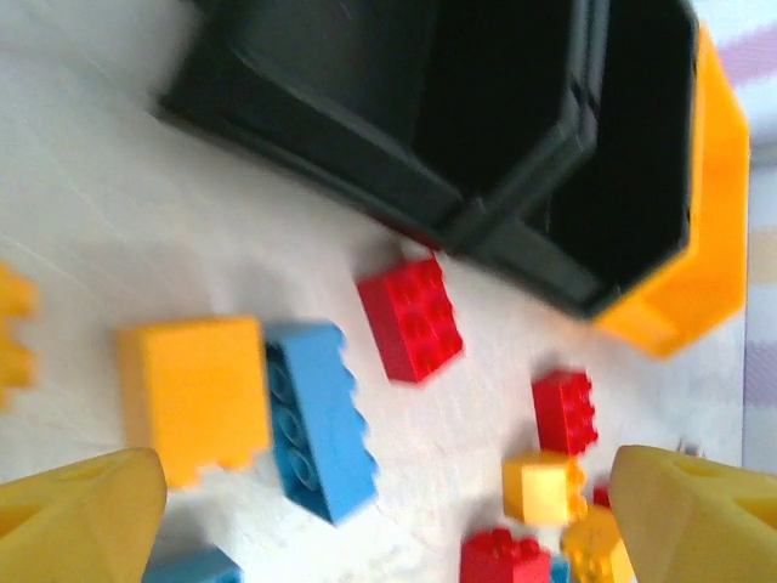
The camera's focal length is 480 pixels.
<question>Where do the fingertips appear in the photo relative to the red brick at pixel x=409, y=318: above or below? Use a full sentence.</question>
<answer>In the photo, the fingertips are below the red brick at pixel x=409, y=318.</answer>
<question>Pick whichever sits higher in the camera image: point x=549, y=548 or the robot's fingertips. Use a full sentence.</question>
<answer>In the camera image, the robot's fingertips appear higher than point x=549, y=548.</answer>
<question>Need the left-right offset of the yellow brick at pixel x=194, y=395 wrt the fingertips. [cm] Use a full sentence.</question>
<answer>The lateral move that lines the hand up with the yellow brick at pixel x=194, y=395 is 5 cm to the left.</answer>
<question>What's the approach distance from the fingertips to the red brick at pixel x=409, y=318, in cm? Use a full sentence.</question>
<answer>Only counting the approach direction, the red brick at pixel x=409, y=318 is forward of the fingertip plane by 10 cm.</answer>
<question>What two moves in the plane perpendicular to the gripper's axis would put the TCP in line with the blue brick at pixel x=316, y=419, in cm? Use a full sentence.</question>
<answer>To center the blue brick at pixel x=316, y=419 on the tool axis, the gripper moves 2 cm to the left and 3 cm down.</answer>
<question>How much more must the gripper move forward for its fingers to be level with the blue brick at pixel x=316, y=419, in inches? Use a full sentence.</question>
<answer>Ignoring sideways offset, the blue brick at pixel x=316, y=419 is ahead of the fingertips along the gripper's pointing direction by 2 in.</answer>
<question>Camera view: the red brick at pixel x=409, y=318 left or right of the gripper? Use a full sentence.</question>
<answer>To reach the red brick at pixel x=409, y=318, the hand has to go right.</answer>
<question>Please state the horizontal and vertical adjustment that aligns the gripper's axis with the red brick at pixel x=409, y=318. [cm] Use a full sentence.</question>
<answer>The alignment correction needed for the red brick at pixel x=409, y=318 in gripper coordinates is 1 cm to the right and 2 cm down.</answer>
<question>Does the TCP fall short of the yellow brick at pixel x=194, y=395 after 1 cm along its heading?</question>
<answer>Yep.</answer>
